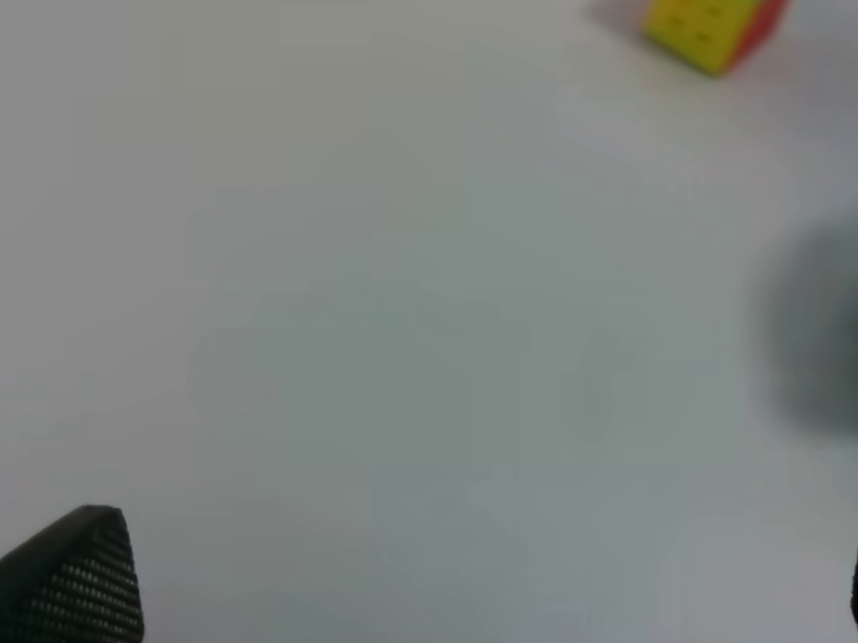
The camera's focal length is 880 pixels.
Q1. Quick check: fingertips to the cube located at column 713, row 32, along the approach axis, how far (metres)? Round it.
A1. around 0.40 metres

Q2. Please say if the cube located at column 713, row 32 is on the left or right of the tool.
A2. right

